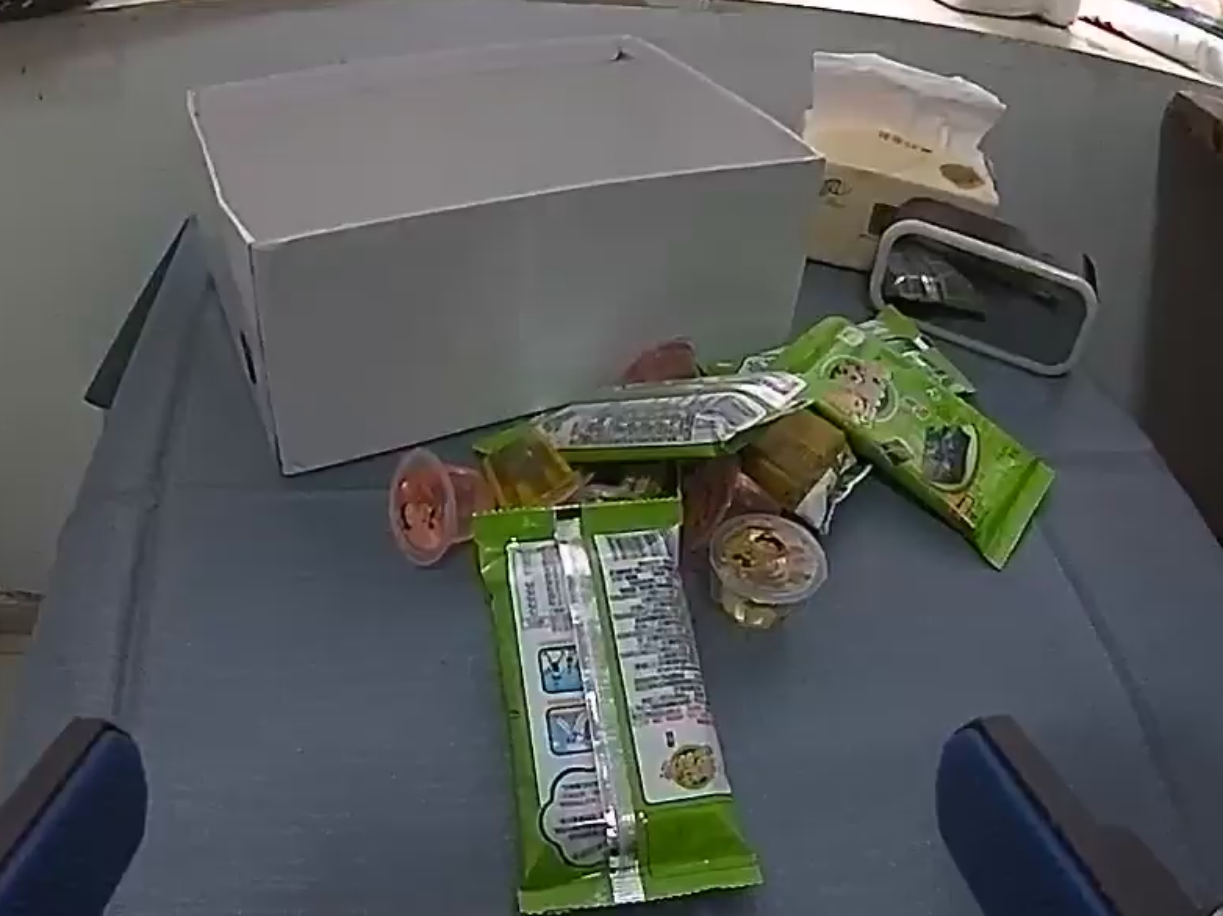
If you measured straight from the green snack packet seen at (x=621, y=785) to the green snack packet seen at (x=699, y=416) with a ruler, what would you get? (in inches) Somewhere around 6 in.
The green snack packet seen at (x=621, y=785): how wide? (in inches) I'd say 3 in.
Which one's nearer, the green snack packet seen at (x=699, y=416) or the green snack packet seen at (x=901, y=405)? That would be the green snack packet seen at (x=699, y=416).
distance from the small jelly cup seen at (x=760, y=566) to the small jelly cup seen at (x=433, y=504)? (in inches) 5 in
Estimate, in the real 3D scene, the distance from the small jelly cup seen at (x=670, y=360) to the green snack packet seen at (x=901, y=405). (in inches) I get 5 in.
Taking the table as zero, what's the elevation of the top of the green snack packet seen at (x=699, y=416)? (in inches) Its top is 3 in up.
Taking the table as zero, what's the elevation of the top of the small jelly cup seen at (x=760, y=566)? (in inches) It reaches 1 in.
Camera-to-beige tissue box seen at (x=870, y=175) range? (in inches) 22 in, roughly.
